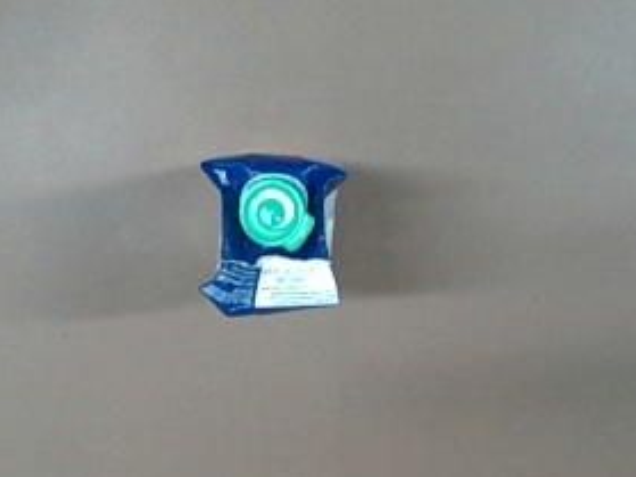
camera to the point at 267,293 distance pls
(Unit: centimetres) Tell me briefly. About 40.5 cm from the camera.
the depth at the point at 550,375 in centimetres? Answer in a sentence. The camera is 62.2 cm from the point at 550,375.
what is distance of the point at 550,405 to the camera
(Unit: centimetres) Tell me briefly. Approximately 62.4 cm.
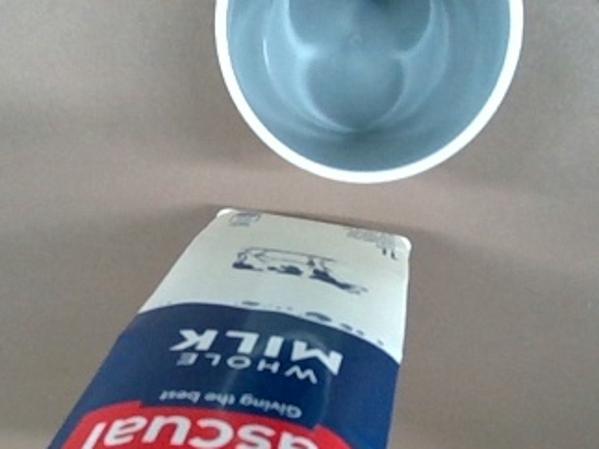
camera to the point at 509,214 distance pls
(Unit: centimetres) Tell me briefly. About 30.0 cm from the camera.
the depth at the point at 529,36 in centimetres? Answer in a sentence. The camera is 28.5 cm from the point at 529,36.
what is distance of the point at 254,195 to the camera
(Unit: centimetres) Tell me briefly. Approximately 30.4 cm.
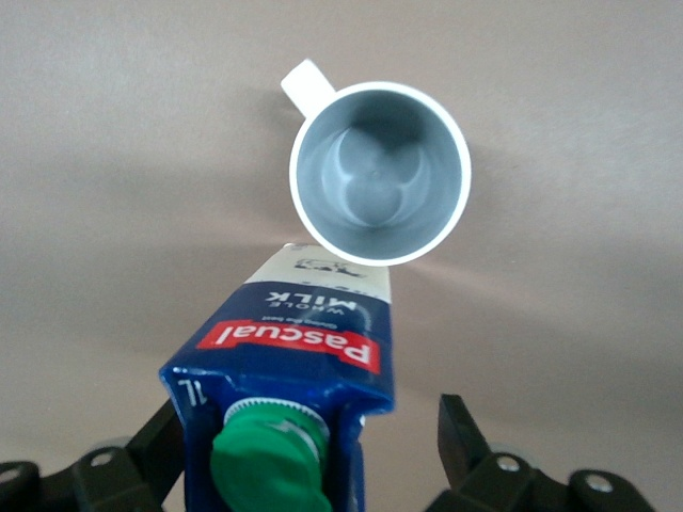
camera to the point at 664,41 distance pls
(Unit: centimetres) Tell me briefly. About 25.0 cm from the camera.
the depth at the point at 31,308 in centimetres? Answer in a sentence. The camera is 31.9 cm from the point at 31,308.
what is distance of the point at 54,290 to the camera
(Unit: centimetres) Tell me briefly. Approximately 31.4 cm.
